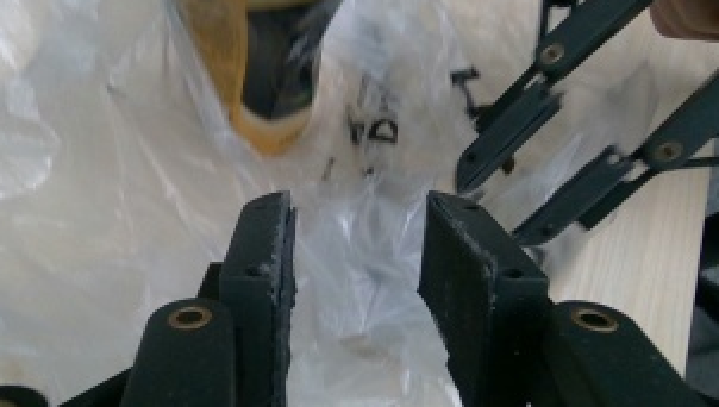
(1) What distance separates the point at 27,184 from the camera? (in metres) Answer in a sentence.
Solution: In camera coordinates, the point at 27,184 has a depth of 0.201 metres.
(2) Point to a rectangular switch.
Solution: No rectangular switch in view, so I can't say.
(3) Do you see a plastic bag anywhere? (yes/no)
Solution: yes
